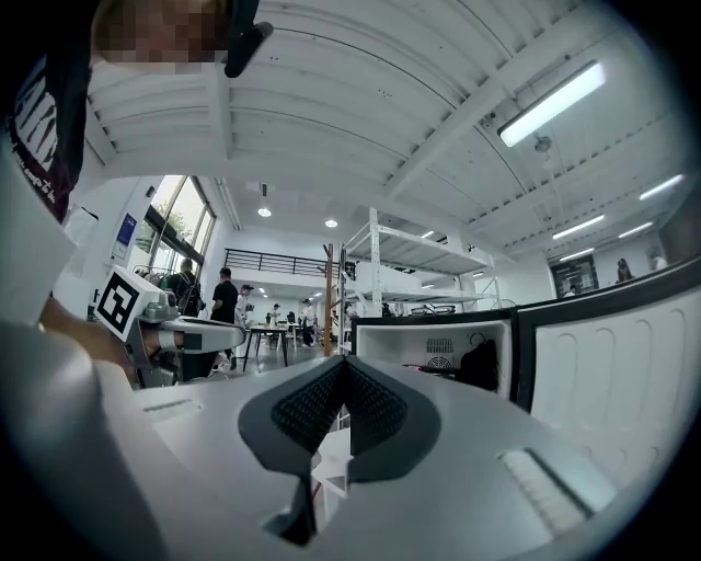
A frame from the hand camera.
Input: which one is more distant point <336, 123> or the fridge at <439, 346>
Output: point <336, 123>
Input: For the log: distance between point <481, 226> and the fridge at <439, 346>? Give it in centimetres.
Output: around 328.9 cm
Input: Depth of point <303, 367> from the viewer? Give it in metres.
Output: around 0.087 m
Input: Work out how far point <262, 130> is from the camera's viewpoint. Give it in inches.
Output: around 47.3 in
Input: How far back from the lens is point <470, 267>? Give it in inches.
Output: around 76.2 in
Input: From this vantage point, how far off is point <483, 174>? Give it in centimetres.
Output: around 159.8 cm
